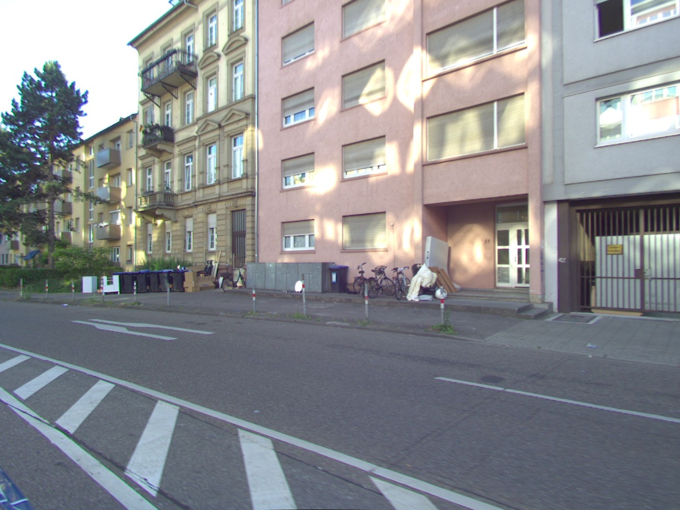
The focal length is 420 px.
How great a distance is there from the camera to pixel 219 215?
2270cm

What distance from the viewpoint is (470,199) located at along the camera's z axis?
13.8m

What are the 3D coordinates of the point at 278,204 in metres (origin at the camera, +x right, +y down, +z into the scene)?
(-2.94, -2.36, 20.04)

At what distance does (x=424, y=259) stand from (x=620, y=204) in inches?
225

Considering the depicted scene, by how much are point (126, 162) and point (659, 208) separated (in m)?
31.4

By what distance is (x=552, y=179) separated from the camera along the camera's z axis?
40.8 ft

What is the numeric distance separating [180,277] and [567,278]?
649 inches

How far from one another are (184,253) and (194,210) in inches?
112

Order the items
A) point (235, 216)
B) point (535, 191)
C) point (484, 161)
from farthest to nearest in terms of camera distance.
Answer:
1. point (235, 216)
2. point (484, 161)
3. point (535, 191)

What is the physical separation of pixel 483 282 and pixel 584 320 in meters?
4.44

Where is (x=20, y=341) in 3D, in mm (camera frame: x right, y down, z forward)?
(-6469, 1704, 8305)

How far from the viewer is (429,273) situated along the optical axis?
13.8 m

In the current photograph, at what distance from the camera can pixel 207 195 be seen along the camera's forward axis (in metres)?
23.5

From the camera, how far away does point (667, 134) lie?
35.3 feet

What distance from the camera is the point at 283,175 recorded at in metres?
20.0

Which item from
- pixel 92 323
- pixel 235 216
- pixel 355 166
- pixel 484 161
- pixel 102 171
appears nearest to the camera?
pixel 92 323

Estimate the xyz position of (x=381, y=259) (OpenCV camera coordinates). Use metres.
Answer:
(1.59, 0.15, 16.27)

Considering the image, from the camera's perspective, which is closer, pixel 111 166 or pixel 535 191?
pixel 535 191

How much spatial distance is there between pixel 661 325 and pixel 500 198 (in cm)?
530

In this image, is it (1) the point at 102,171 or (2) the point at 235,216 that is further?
(1) the point at 102,171

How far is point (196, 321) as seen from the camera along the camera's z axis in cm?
1189

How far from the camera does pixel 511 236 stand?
49.0ft

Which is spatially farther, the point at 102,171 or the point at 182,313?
the point at 102,171
